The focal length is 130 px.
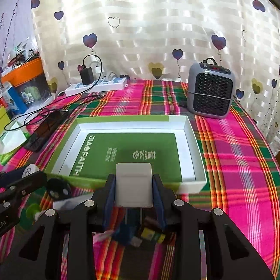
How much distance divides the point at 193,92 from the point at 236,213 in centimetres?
25.7

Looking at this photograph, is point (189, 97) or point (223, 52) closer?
point (189, 97)

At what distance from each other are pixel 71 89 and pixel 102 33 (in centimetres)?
25.9

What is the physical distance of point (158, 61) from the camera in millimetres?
452

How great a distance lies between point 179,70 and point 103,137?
16.47 inches

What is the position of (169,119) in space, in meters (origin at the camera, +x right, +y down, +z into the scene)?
(0.059, -0.040, 0.258)

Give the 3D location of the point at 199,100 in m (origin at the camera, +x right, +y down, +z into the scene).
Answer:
(0.137, -0.092, 0.275)

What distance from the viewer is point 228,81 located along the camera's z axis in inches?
8.84

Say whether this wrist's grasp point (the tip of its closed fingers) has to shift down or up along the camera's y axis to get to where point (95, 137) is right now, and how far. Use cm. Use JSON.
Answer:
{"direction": "up", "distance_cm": 4.5}

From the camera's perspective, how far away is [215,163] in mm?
205

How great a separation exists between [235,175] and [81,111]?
40.1 centimetres

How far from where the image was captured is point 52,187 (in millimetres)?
159

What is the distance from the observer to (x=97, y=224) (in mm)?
62

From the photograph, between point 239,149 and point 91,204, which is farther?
point 239,149

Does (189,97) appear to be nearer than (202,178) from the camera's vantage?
No

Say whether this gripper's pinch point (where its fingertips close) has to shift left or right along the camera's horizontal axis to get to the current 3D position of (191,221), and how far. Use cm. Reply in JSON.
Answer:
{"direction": "right", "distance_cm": 3.6}

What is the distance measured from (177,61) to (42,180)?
1.782 ft

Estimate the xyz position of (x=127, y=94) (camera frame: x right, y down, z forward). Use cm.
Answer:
(-4.2, -15.2, 41.9)

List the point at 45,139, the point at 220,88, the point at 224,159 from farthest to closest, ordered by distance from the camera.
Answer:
the point at 45,139, the point at 220,88, the point at 224,159

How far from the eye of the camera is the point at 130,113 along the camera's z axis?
12.80 inches

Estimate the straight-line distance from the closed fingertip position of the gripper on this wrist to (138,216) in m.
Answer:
0.055

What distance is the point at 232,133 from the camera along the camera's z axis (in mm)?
262

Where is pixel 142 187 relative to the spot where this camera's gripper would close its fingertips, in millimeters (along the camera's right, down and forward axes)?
(8, -2, -23)

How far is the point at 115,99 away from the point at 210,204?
36.5 centimetres

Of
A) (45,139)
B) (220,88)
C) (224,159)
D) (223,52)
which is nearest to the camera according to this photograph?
(224,159)

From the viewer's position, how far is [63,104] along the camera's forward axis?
41.6 centimetres

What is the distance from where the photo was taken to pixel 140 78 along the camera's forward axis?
51.8cm
